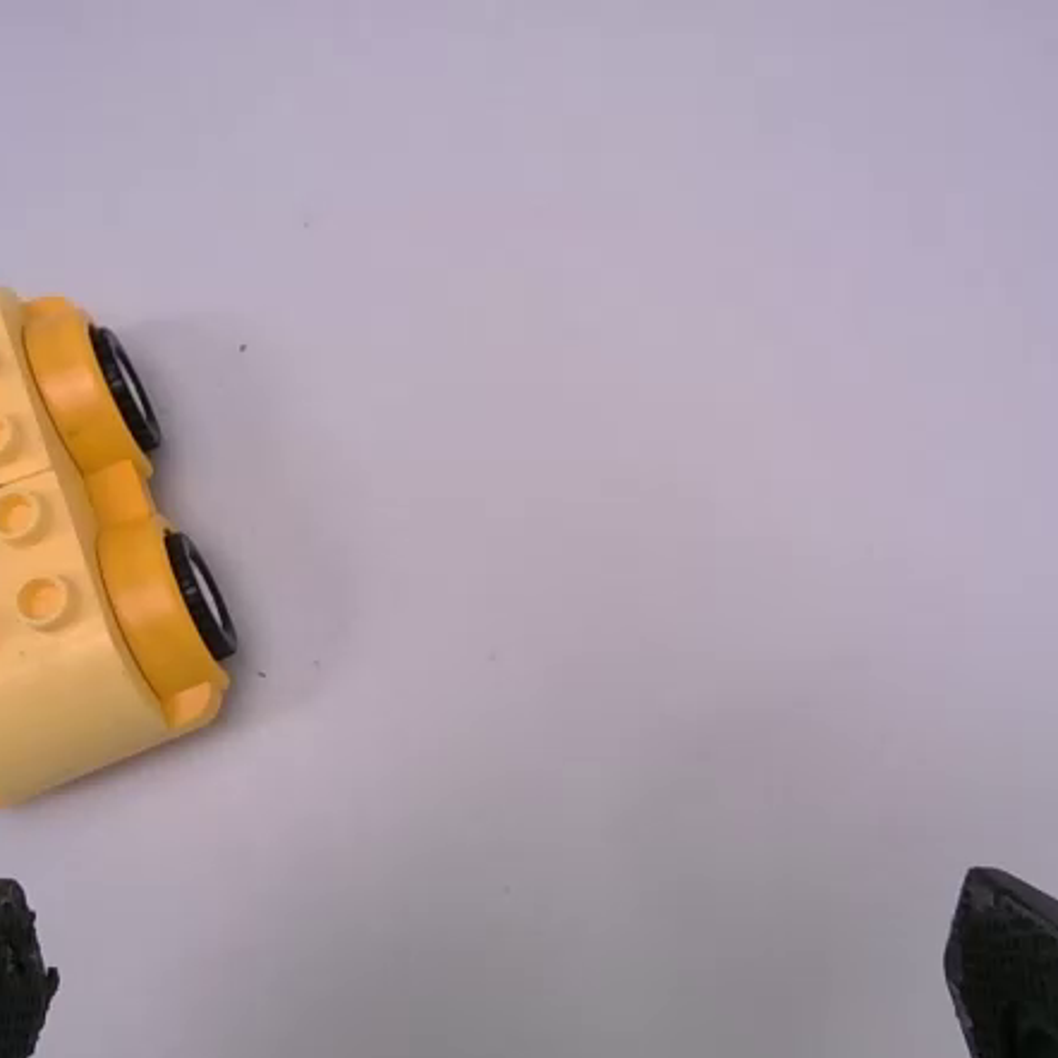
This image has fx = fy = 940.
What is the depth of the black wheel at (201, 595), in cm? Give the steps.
Actual size ≈ 2.5 cm
Endpoints: (172, 533), (229, 654)
Size in the image = √((229 − 172)² + (654 − 533)²) = 134 px
Depth = focal length × actual size ÷ size in the image = 940 × 2.5 ÷ 134 = 17.5 cm
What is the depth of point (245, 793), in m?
0.185
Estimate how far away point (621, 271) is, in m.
0.220
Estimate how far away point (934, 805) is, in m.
0.192
